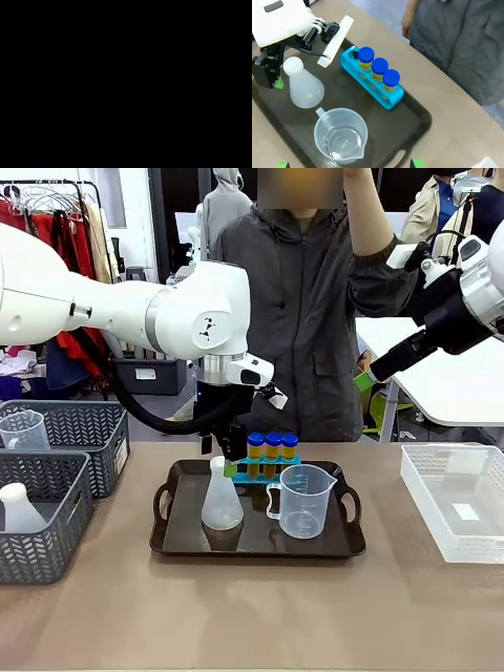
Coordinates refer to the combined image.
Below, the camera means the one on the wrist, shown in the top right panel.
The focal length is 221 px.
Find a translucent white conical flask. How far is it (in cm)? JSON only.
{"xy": [305, 82], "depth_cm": 45.2}
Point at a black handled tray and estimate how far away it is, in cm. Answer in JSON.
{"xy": [395, 129], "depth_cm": 49.7}
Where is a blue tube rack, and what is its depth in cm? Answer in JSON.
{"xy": [366, 81], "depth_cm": 51.9}
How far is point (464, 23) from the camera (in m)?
0.44
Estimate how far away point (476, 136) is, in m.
0.48
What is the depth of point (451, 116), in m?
0.50
